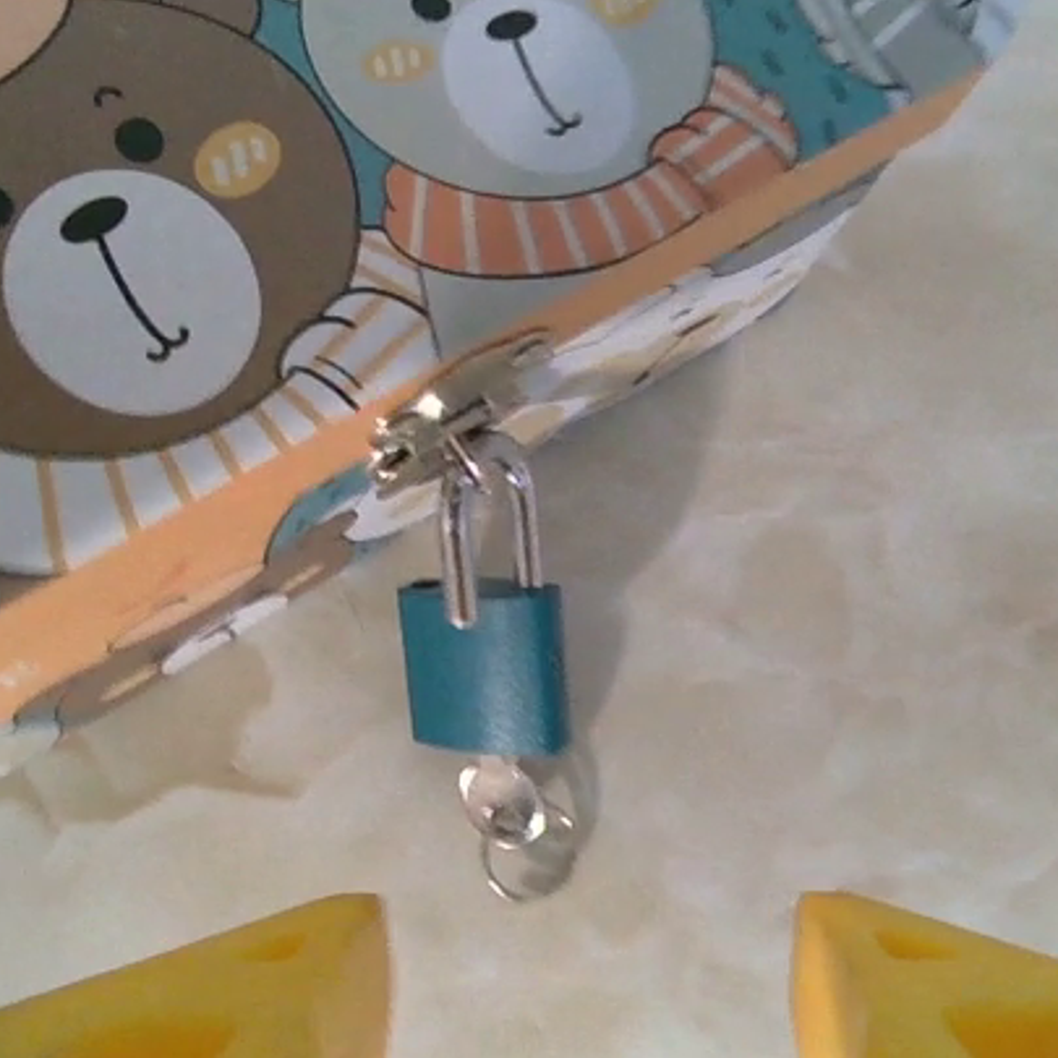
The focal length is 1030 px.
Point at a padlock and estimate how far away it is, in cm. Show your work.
Position in the image: (484, 636)
Opposite edges: (401, 604), (558, 593)
Apparent span = √((558 − 401)² + (604 − 593)²) = 157 px
Physical span ≈ 2.3 cm
Distance from the camera = focal length × physical span / apparent span = 1030 × 2.3 / 157 = 15.1 cm
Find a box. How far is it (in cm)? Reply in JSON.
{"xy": [129, 207], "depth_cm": 9.8}
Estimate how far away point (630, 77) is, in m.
0.110
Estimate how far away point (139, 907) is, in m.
0.151
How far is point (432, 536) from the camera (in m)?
0.170
